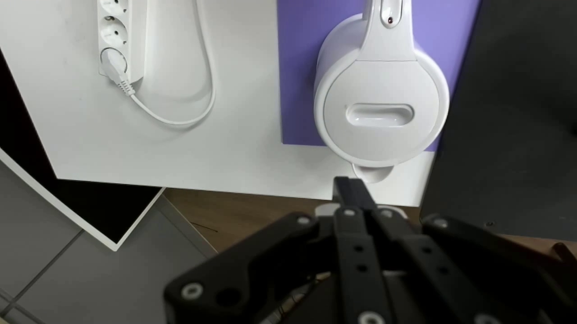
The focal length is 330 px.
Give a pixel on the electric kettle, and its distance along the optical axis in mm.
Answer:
(383,83), 286 mm

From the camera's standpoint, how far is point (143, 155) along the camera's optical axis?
0.588 meters

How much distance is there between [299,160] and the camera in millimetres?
551

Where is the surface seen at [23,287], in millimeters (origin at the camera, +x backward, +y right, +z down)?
(-932, -750, 348)

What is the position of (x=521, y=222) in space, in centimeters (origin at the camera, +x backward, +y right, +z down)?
(-55.2, 38.6, 9.8)

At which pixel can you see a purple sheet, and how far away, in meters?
[295,94], 0.492 meters

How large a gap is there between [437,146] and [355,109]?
261mm

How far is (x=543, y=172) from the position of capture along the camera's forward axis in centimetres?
50.0

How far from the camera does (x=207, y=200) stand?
1.639m

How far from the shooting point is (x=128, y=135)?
0.570 m

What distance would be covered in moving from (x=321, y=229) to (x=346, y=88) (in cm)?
19.5

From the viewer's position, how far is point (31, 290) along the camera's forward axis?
3.117 ft

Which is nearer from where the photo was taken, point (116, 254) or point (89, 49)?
point (89, 49)

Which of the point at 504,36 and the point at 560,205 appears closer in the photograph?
the point at 504,36

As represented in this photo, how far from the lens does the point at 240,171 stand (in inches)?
22.79

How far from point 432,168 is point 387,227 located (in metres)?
0.448

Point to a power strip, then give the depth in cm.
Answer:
(139,40), 46.6 cm

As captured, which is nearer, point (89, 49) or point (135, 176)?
point (89, 49)

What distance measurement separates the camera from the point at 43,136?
1.955ft

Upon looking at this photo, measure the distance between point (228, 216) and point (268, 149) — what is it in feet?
3.936
